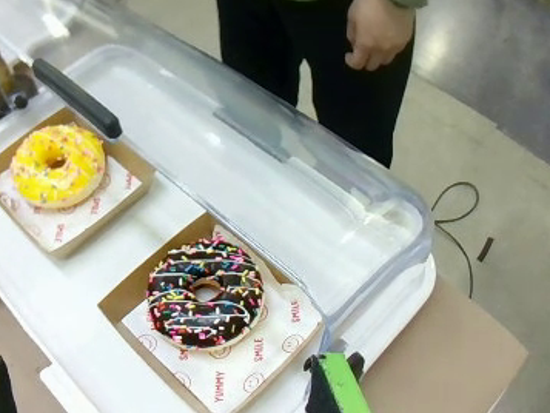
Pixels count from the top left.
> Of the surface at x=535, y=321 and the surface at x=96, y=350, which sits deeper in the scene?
the surface at x=535, y=321
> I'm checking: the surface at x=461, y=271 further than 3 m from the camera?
no
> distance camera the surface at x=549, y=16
around 2.00 m
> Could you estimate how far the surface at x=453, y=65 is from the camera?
around 1.84 m
